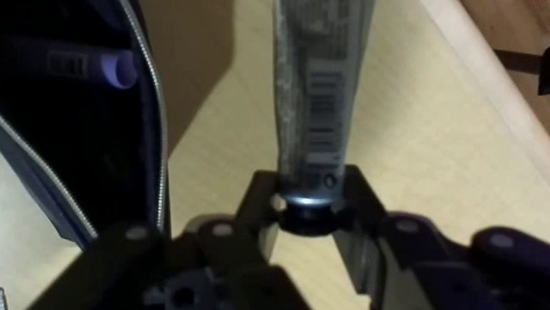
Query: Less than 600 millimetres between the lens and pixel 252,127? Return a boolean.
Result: true
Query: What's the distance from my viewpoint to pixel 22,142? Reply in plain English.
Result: Pixel 22,142 appears at a camera distance of 213 millimetres.
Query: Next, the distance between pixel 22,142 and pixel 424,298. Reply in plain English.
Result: The distance of pixel 22,142 from pixel 424,298 is about 170 millimetres.
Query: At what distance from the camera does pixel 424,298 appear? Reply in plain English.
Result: The estimated depth of pixel 424,298 from the camera is 103 millimetres.
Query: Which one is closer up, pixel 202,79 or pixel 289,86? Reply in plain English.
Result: Between pixel 289,86 and pixel 202,79, the nearer to the camera turns out to be pixel 289,86.
